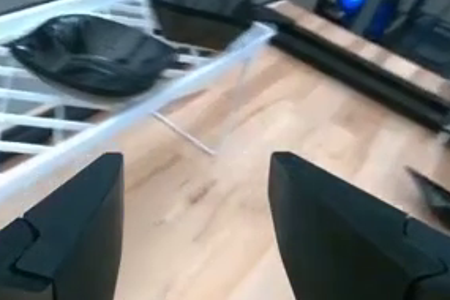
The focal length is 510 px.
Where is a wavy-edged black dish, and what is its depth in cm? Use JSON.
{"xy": [89, 54], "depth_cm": 35.7}
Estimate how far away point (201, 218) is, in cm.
48.7
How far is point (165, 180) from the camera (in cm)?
52.0
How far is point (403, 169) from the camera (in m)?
0.62
